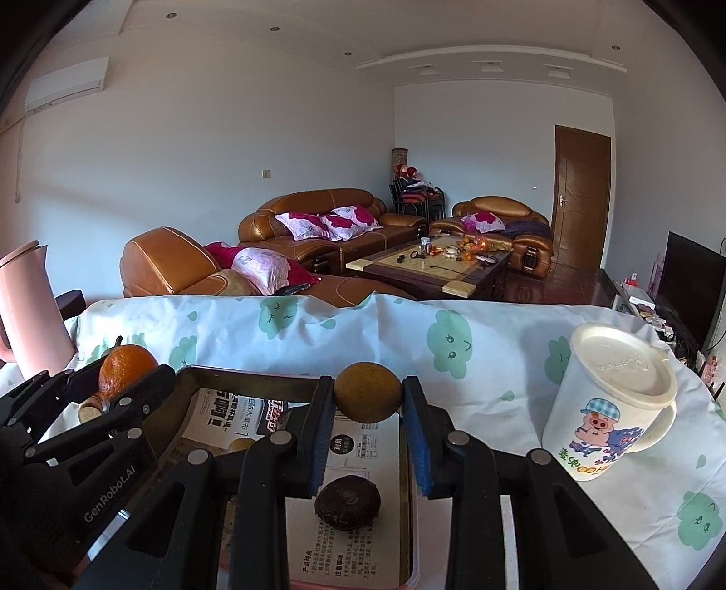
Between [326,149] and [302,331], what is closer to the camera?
[302,331]

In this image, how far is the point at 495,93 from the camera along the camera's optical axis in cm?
286.3

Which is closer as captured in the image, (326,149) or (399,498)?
(399,498)

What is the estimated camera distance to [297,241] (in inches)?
85.25

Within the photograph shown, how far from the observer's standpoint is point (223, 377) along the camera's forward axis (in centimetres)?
21.6

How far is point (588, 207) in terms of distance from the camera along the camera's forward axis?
9.349ft

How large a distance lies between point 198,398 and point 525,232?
3521 mm

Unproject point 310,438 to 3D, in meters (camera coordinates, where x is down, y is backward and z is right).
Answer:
(0.039, -0.079, -0.017)

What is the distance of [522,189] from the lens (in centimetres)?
330.8

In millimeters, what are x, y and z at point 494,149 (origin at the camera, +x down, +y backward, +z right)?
(-2400, -3292, 1887)

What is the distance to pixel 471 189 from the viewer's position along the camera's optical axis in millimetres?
3723

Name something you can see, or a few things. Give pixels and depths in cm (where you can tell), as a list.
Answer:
- white lidded cartoon mug (613, 399)
- small brown-yellow round fruit (369, 392): 10.7 cm
- dark round fruit (347, 502): 13.1 cm

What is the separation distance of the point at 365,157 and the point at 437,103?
1.59 meters

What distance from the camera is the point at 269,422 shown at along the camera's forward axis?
0.21 meters

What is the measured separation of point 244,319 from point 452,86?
4.80 m

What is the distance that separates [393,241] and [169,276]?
2328mm

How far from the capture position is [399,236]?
299.5cm
